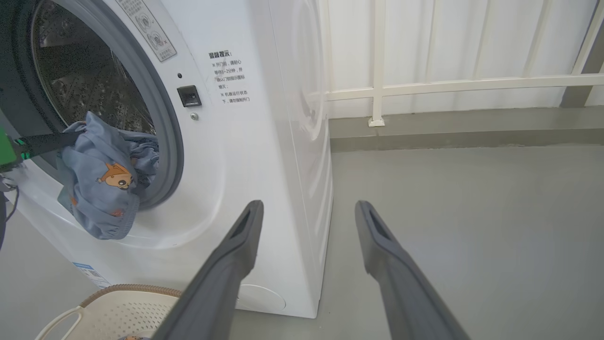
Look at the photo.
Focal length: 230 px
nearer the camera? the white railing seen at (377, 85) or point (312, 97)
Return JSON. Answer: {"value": "point (312, 97)"}
